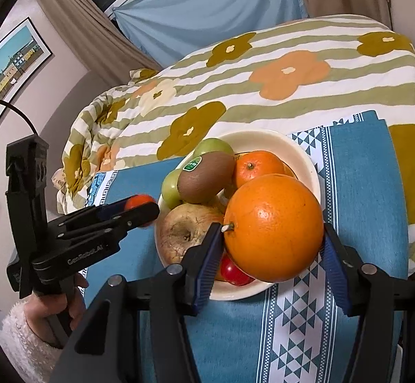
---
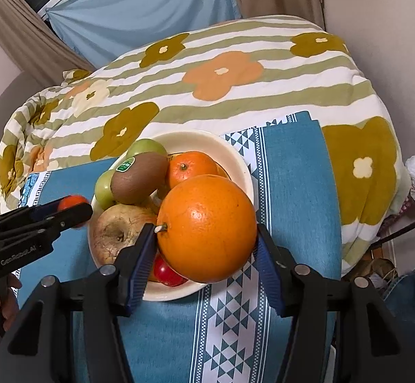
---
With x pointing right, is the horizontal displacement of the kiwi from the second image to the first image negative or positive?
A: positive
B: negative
A
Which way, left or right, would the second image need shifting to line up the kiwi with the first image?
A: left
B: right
B
